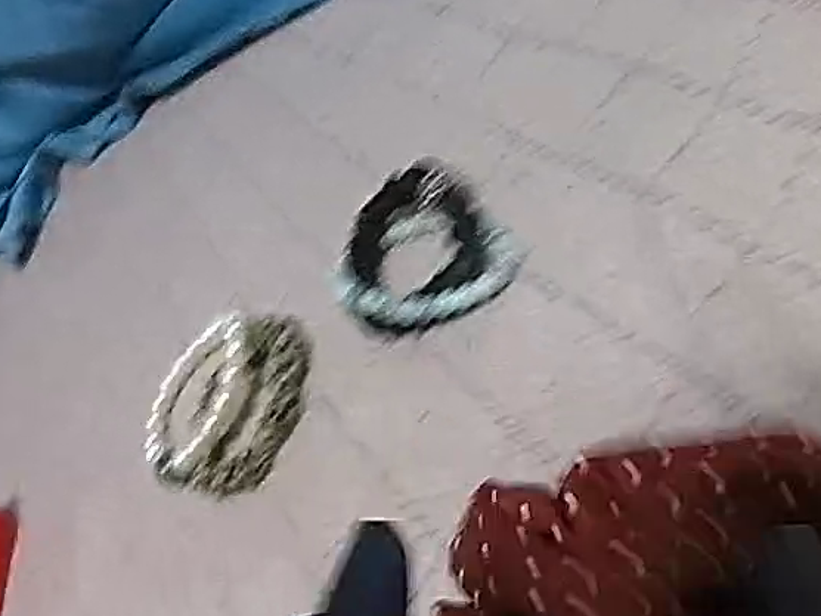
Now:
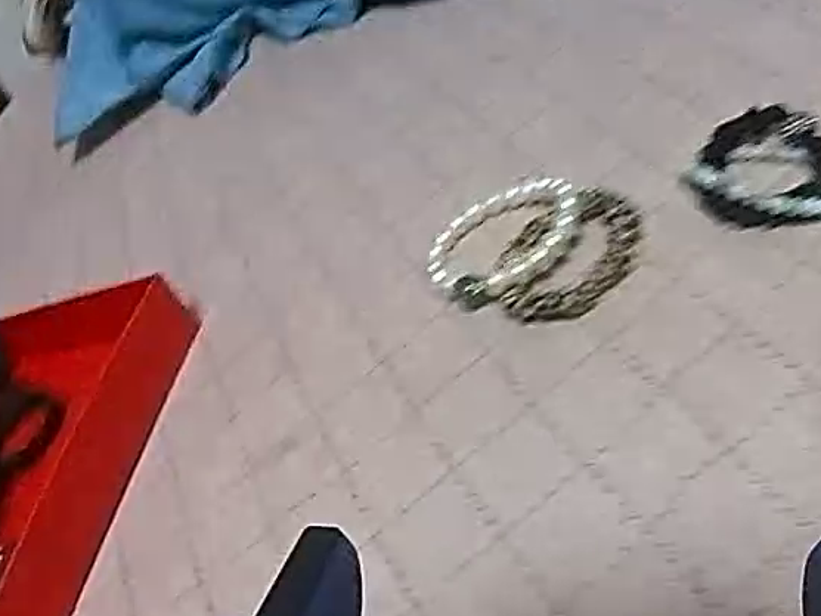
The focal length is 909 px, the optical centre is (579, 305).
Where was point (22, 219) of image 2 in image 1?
out of view
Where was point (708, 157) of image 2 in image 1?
[353, 255]
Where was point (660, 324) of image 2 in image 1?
[321, 486]
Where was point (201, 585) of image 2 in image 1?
out of view
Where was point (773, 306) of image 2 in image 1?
[416, 449]
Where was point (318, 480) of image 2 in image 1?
out of view
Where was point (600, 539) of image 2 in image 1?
out of view
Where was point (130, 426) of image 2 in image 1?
out of view
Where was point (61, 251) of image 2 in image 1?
out of view
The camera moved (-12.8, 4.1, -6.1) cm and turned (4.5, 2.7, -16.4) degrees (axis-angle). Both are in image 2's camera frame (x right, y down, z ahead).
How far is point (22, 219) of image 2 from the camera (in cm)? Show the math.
Same point in image 1: out of view, so can't triangulate
Depth by eye ≈ 62.9 cm
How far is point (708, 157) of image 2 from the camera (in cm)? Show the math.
Same point in image 1: (353, 255)
Lens distortion: small
Corrected for the turn = (353, 255) rotated by (-4.5, -2.7, 16.4) degrees = (322, 257)
Parallax in x = 322 − 708 = -386 px
Pixels from centre = 322 − 579 = -257 px
Depth = (focal length × move right − pixels from centre × move ahead) ÷ parallax = (909 × (-12.8) − (-257) × (-6.1)) ÷ (-386) = (-11635.2 − 1567.7) ÷ (-386) = -13202.9 ÷ (-386) = 34.2 cm
